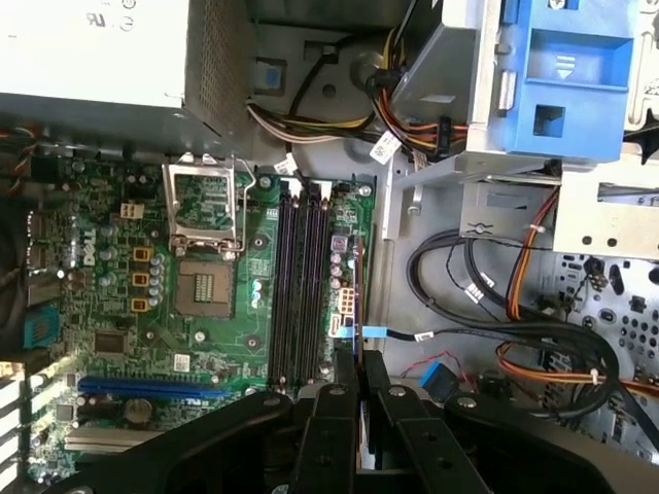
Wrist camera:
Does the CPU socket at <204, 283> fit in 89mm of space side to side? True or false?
True.

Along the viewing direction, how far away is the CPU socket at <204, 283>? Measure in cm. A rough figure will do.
29cm.

